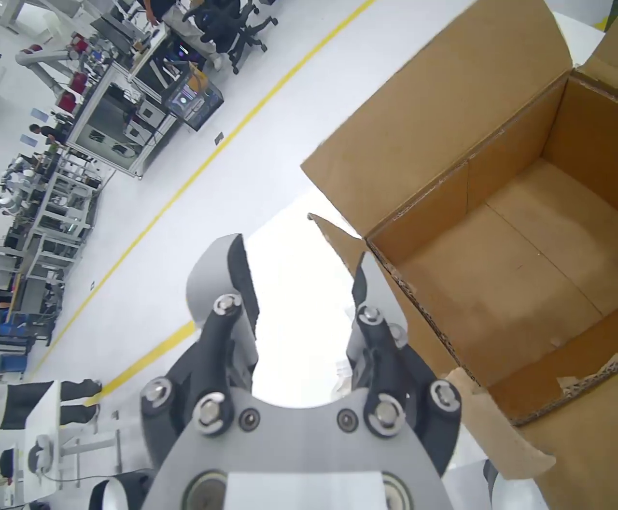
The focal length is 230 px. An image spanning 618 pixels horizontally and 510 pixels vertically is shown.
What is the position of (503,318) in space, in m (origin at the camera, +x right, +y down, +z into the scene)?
(0.291, 0.088, 0.314)

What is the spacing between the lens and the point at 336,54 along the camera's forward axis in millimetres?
1667

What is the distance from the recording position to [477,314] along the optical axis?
1.091 ft

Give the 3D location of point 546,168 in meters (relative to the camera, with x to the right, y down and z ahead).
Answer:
(0.383, -0.138, 0.326)

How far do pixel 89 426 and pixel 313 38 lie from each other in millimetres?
3270

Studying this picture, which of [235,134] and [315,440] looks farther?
[235,134]

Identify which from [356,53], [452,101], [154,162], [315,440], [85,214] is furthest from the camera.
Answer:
[85,214]

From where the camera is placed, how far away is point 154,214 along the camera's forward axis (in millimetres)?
2571

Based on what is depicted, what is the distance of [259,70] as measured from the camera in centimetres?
221.7

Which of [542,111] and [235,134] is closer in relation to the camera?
[542,111]

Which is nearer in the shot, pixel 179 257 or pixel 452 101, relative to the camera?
pixel 452 101

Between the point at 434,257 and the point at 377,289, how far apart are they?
34.2 centimetres

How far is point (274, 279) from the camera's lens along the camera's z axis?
0.57 meters

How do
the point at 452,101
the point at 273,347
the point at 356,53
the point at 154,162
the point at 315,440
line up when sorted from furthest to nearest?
the point at 154,162 → the point at 356,53 → the point at 273,347 → the point at 452,101 → the point at 315,440

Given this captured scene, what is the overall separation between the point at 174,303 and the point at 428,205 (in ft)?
6.64

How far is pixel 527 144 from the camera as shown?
0.28 metres

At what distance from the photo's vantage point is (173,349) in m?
1.70

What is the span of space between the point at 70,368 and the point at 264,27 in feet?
15.47

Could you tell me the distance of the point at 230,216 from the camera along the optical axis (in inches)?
70.54

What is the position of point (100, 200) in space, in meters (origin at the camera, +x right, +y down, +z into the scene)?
(-3.743, -1.061, 4.129)

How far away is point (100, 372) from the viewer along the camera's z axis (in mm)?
2243

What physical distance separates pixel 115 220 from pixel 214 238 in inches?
99.37

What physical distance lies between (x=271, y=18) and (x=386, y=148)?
323.4 cm
